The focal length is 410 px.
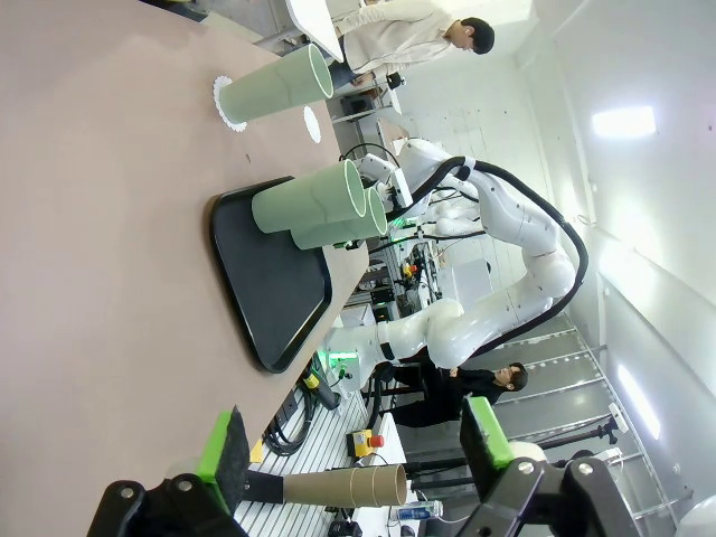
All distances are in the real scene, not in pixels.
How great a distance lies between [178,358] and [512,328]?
0.816 metres

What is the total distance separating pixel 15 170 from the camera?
23.2 centimetres

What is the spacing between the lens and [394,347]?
107.5cm

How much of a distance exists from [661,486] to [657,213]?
2.256 meters

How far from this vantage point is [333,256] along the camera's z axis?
0.918 meters

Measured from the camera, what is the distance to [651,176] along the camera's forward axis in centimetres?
241.7

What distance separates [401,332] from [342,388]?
9.54 inches

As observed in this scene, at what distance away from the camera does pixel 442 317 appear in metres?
1.026

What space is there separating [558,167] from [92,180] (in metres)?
4.929

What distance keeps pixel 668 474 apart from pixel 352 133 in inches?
186.59

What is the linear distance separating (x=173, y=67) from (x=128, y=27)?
9.4 cm

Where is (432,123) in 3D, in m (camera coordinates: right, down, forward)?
(1.019, -1.946, 5.001)

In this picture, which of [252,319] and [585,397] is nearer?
[252,319]

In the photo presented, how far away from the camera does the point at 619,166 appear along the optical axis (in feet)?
9.431

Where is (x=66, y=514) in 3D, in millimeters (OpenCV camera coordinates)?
(-219, 184, 212)

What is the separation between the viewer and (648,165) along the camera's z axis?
2423 mm

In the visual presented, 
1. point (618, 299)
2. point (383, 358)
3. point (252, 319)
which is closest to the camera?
point (252, 319)

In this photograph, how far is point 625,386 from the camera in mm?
3243

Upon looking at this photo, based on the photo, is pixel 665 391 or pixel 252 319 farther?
pixel 665 391

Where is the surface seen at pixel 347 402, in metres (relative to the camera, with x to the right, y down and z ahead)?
(-0.021, 0.394, 1.196)

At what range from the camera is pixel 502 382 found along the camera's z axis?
291.2cm

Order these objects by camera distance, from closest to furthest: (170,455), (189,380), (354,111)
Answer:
(170,455) → (189,380) → (354,111)

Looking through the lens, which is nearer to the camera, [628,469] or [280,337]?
[280,337]
